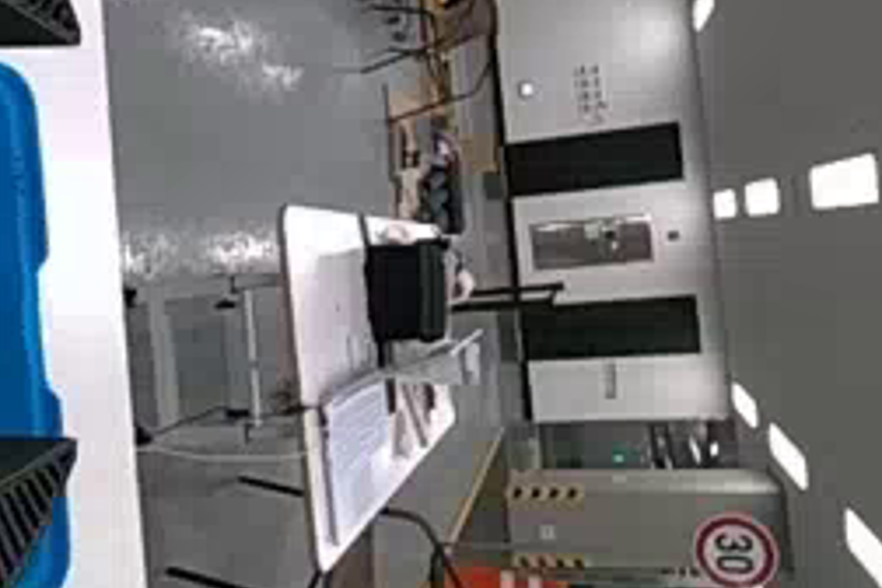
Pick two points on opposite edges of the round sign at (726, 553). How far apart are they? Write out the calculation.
Physical span ≈ 43.3 cm
Edge pixels: (698, 553), (778, 553)
Apparent span = 778 - 698 = 80 px
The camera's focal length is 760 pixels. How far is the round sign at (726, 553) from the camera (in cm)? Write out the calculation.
Distance = focal length * physical span / apparent span = 760 * 43.3 / 80 = 411.4 cm
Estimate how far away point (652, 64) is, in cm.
921.7
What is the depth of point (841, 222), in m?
4.898
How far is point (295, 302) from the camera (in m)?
1.228
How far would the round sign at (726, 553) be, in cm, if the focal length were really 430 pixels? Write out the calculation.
Distance = focal length * physical span / apparent span = 430 * 43.3 / 80 = 232.7 cm
